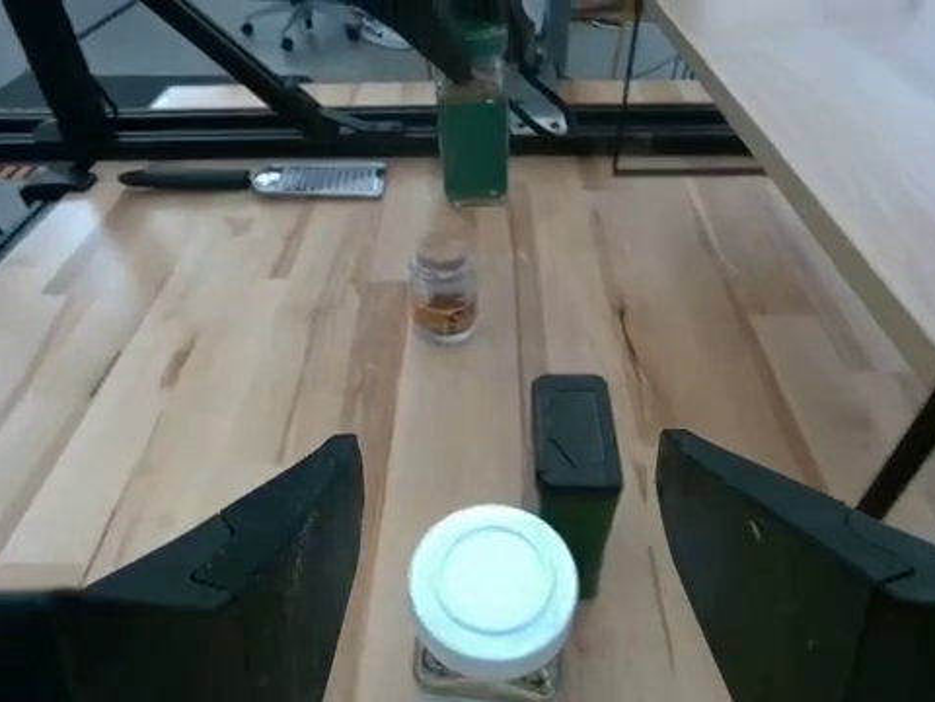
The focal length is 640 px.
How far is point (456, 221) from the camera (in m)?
0.50
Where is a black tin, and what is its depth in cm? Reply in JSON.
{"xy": [575, 455], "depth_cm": 22.9}
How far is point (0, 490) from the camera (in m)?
0.32
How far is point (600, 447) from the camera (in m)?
0.23
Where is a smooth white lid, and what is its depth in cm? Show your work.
Position in the image: (493, 572)
Endpoints: (411, 592), (577, 592)
Size in the image = 577 − 411 = 166 px
True size ≈ 4.3 cm
Depth = focal length × true size / size in the image = 640 × 4.3 / 166 = 16.6 cm
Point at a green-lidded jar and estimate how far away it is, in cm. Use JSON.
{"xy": [476, 135], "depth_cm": 39.6}
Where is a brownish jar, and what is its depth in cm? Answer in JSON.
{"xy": [445, 295], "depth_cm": 37.3}
